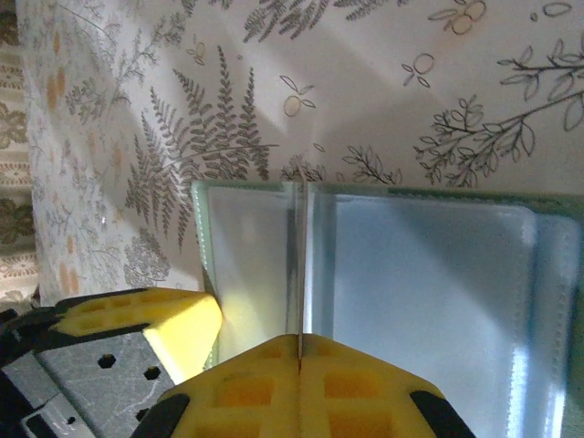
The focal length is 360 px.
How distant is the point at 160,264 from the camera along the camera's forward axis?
22.6cm

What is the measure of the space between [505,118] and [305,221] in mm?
71

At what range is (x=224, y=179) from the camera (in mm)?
170

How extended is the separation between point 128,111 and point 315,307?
0.20 metres

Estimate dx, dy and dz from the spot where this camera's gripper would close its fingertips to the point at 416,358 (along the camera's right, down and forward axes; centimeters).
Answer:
(3.6, 0.6, 1.4)

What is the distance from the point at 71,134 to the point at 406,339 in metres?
0.36

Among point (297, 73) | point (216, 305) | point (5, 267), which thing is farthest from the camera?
point (5, 267)

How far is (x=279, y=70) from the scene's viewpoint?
14.0 cm

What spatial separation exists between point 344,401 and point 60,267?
0.45 m

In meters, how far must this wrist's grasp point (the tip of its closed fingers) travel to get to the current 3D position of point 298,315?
0.05

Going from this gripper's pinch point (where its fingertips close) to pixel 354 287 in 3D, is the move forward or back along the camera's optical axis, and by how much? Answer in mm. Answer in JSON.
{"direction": "forward", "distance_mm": 27}

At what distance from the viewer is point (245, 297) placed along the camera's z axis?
16.2cm

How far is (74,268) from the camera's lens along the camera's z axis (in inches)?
14.43

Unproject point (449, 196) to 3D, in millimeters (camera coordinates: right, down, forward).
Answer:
(42, -6, 97)

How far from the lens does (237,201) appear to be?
0.527ft

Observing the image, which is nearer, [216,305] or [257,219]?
[257,219]

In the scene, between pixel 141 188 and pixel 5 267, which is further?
pixel 5 267

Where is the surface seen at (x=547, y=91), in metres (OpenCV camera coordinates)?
(0.058, -0.029, 0.081)

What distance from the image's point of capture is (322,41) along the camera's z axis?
12.4cm

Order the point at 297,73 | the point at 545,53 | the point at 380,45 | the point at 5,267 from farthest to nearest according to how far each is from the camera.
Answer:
the point at 5,267, the point at 297,73, the point at 380,45, the point at 545,53

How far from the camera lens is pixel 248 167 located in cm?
15.8

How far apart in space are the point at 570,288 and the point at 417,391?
47 millimetres

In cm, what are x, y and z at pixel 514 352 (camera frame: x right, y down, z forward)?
(5.6, 3.4, 8.9)

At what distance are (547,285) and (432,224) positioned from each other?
0.03m

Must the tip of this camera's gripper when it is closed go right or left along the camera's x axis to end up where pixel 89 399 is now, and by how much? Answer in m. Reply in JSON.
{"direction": "left", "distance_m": 0.077}

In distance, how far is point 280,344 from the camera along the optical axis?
0.275 ft

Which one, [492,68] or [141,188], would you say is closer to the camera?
[492,68]
